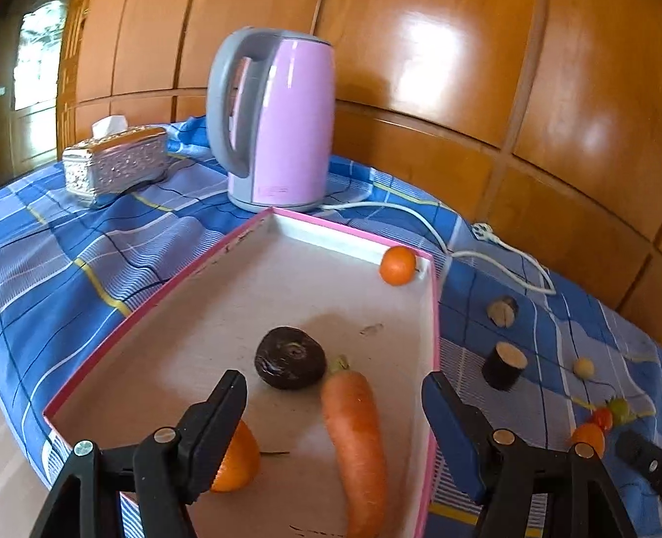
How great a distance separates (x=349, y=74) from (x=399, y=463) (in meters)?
0.569

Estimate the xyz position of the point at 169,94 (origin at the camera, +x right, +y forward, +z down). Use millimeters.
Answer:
(-425, 619, -473)

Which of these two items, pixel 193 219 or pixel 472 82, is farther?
pixel 472 82

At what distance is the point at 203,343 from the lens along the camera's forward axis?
18.9 centimetres

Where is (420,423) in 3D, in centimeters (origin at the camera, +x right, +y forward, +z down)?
(5.3, 15.5, 9.0)

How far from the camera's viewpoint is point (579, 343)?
0.290 metres

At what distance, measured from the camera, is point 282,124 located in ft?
1.073

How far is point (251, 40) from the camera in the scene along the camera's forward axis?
0.810 ft

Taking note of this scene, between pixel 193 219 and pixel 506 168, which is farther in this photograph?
pixel 506 168

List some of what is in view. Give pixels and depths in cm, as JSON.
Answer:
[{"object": "wrinkled dark round fruit", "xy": [291, 358], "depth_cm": 16.9}, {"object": "pink-rimmed tray", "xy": [403, 393], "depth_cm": 18.7}, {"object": "small orange", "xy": [235, 463], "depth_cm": 10.2}, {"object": "glossy pink kettle", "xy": [281, 128], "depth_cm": 32.9}, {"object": "long tapered carrot", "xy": [358, 447], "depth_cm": 12.6}]

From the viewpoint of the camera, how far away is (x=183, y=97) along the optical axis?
2.019 ft

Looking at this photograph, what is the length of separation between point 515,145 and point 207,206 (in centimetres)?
49.6

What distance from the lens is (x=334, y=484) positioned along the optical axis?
126mm

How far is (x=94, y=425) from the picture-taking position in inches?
4.48

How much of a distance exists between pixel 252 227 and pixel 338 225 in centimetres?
9.0

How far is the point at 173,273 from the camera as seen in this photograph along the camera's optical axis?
24.3 cm

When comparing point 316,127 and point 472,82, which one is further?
point 472,82

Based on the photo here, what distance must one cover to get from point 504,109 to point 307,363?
1.631 feet
